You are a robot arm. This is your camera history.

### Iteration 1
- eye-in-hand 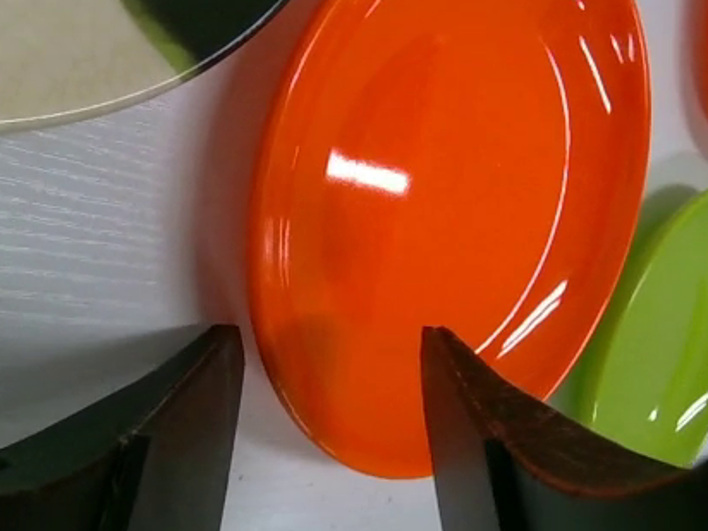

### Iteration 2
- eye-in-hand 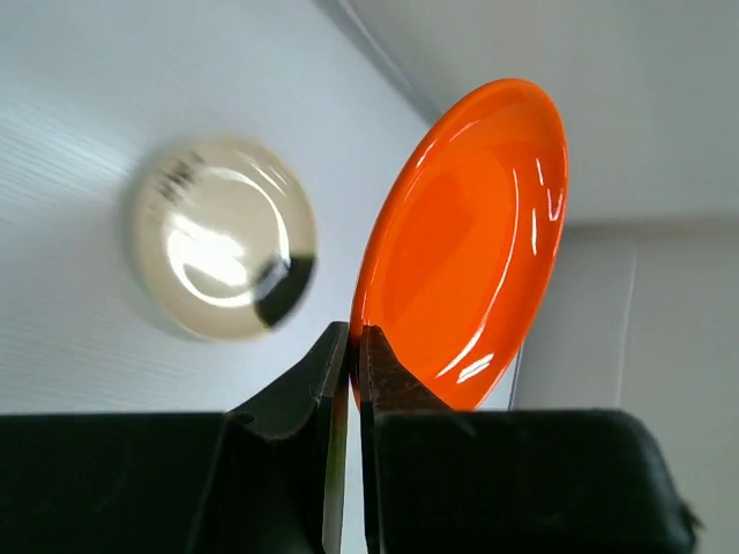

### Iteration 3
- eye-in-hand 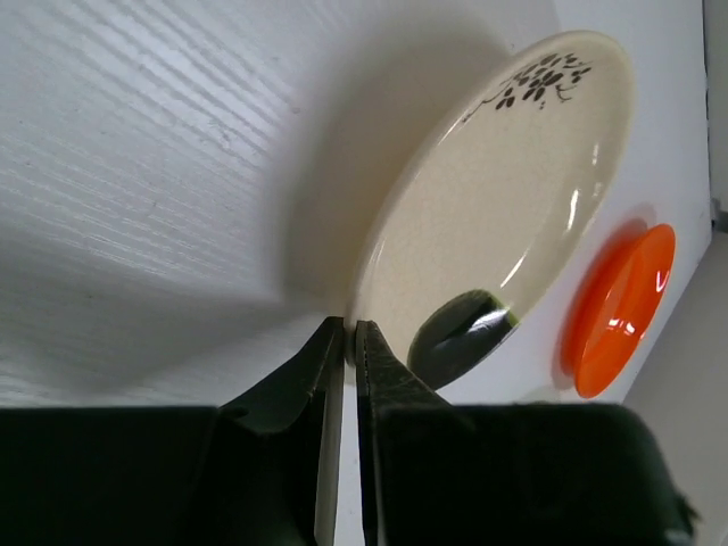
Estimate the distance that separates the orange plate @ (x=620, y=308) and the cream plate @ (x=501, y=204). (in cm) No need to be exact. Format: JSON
{"value_cm": 25}

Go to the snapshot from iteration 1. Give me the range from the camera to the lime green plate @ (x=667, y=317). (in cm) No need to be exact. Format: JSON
{"value_cm": 29}

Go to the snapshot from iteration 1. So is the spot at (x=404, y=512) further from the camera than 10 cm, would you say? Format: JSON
{"value": true}

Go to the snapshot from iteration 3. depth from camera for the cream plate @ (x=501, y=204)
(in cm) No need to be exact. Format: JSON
{"value_cm": 18}

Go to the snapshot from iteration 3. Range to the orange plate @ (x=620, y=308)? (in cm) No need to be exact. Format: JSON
{"value_cm": 37}

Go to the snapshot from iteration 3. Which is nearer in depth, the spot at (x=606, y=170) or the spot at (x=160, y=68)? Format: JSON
{"value": "spot at (x=160, y=68)"}

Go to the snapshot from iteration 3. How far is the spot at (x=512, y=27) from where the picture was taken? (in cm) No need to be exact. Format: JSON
{"value_cm": 17}

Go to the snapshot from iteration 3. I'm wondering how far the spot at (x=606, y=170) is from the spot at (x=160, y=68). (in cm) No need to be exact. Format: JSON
{"value_cm": 19}

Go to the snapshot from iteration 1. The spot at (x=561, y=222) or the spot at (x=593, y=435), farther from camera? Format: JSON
{"value": "spot at (x=561, y=222)"}

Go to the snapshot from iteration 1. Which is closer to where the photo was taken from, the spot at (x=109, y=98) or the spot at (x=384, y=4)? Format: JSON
{"value": "spot at (x=109, y=98)"}

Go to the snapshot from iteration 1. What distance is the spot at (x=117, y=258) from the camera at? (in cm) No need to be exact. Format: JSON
{"value_cm": 13}

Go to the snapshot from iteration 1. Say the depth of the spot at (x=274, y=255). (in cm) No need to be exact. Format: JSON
{"value_cm": 14}

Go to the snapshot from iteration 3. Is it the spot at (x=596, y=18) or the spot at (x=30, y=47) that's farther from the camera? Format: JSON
{"value": "spot at (x=596, y=18)"}

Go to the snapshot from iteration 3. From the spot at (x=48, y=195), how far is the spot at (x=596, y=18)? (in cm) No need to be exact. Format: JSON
{"value_cm": 23}

